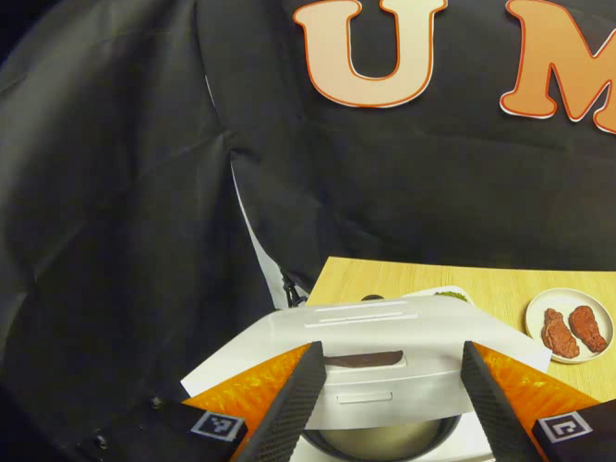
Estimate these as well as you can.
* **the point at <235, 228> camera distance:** 90.3 cm.
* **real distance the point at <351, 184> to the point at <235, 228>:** 40.0 cm.
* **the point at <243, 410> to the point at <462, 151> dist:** 61.5 cm.
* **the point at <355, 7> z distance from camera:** 42.7 cm.
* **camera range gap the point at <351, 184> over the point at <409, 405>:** 58.1 cm.
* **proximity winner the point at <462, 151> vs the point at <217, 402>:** The point at <217, 402>.
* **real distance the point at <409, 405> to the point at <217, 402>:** 10.7 cm.
